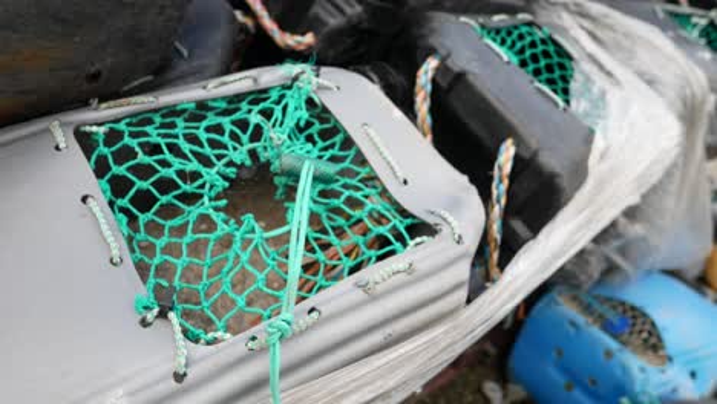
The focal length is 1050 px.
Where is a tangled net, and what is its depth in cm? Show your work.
Position in the image: (224, 196)
Edges: (104, 193), (417, 221)
Size in pixels = sqrt((417 - 104)^2 + (221 - 193)^2) = 314 px
Physical size: about 23.9 cm
Depth = focal length * physical size / size in pixels = 1050 * 23.9 / 314 = 79.9 cm
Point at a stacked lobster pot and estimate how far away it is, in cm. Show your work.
Position in the image: (501, 107)
Edges: (458, 16), (547, 221)
Size in pixels = sqrt((547 - 458)^2 + (221 - 16)^2) = 223 px
Physical size: about 19.5 cm
Depth = focal length * physical size / size in pixels = 1050 * 19.5 / 223 = 91.8 cm
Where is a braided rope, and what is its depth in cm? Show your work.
Position in the image: (498, 204)
Edges: (491, 279), (507, 138)
Size in pixels = sqrt((507 - 491)^2 + (279 - 138)^2) = 142 px
Physical size: about 11.9 cm
Depth = focal length * physical size / size in pixels = 1050 * 11.9 / 142 = 88.0 cm
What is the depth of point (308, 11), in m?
0.922
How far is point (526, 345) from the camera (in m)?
1.184
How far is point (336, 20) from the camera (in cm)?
91.8
